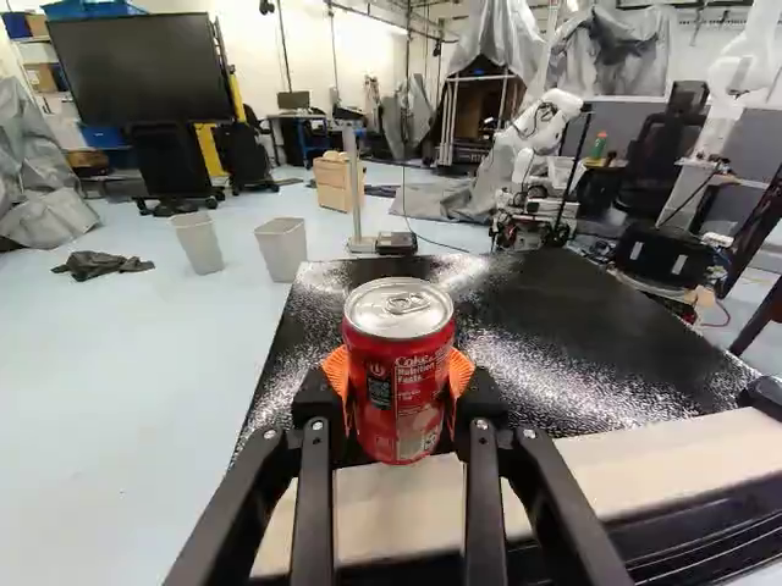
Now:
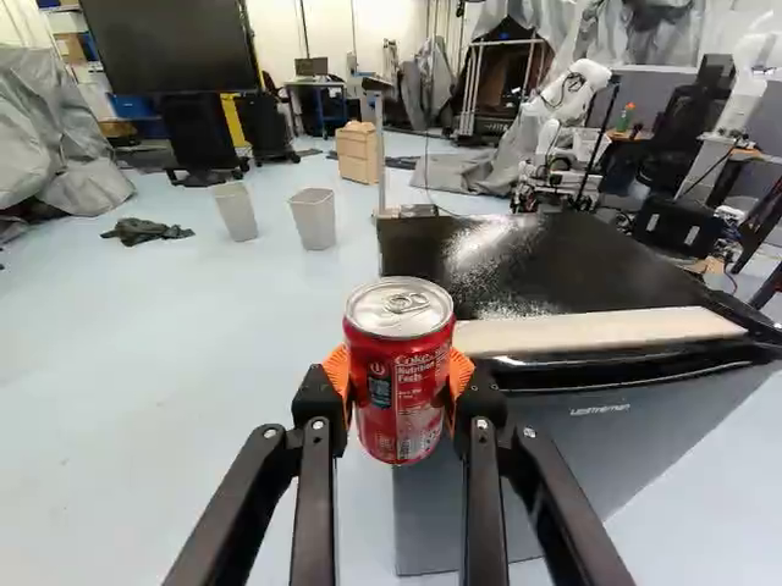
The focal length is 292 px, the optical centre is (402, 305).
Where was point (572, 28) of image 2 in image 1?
[542, 64]
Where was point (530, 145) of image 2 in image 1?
[506, 174]
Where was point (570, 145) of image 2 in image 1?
[545, 174]
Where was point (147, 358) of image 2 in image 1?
[72, 415]
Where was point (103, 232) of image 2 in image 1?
[54, 266]
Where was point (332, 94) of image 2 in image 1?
[315, 126]
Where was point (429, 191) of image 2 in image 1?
[408, 218]
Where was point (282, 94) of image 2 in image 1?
[264, 126]
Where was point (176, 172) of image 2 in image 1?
[147, 202]
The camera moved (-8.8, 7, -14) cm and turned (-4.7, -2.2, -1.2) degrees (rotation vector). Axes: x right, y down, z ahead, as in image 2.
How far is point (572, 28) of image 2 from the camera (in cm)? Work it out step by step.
Same point in image 1: (542, 64)
Lens distortion: too large to triangulate
Estimated depth ≈ 263.0 cm
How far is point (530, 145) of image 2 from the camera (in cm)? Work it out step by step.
Same point in image 1: (506, 174)
Lens distortion: small
With the camera's turn undone = (506, 174) rotated by (4.7, 2.2, 1.2) degrees = (527, 144)
Shift in x = 527 − 530 = -3 px, too small to triangulate
Estimated depth ≈ 262.3 cm
